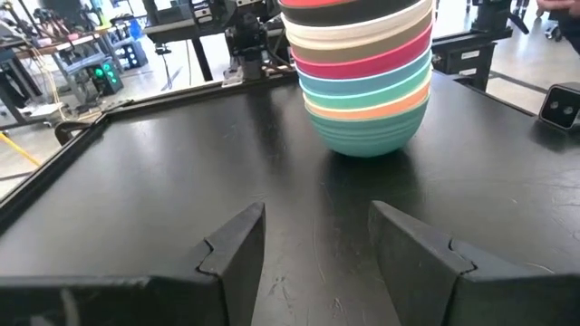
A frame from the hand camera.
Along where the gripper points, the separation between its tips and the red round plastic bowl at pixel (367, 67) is 18.1 centimetres.
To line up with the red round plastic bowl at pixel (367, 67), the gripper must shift right.
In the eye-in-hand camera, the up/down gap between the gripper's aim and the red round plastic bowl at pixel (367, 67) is 4.9 centimetres up.
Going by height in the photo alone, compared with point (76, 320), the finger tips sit higher.
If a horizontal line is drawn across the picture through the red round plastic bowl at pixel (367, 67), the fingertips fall below it.
